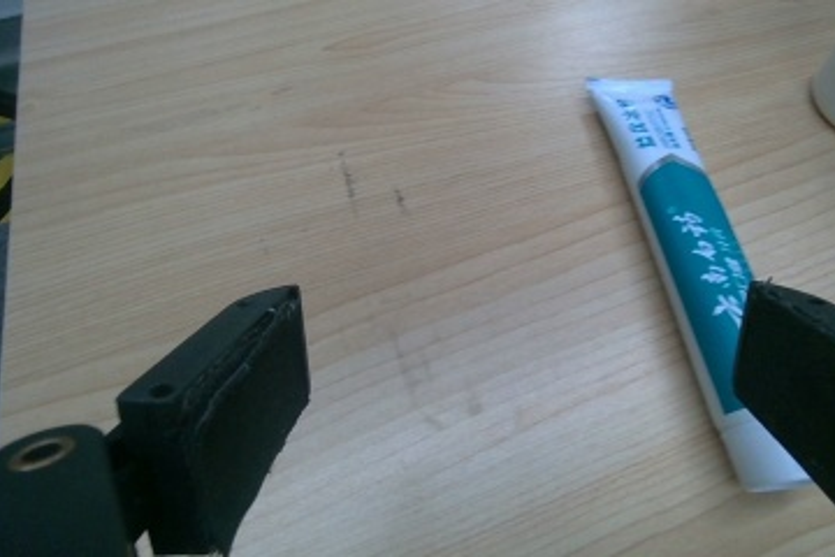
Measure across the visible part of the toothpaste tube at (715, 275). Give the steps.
Actual size ≈ 3.3 cm
Edges: (668, 294), (749, 263)
Size in pixels = √((749 − 668)² + (294 − 263)²) = 87 px
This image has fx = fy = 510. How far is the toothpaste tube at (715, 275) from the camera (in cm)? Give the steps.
Distance = focal length × actual size ÷ size in pixels = 510 × 3.3 ÷ 87 = 19.3 cm
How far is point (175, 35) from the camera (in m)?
0.293
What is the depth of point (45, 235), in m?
0.225
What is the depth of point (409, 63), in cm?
28.0
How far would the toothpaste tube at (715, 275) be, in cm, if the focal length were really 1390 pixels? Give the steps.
Distance = focal length × actual size ÷ size in pixels = 1390 × 3.3 ÷ 87 = 52.7 cm
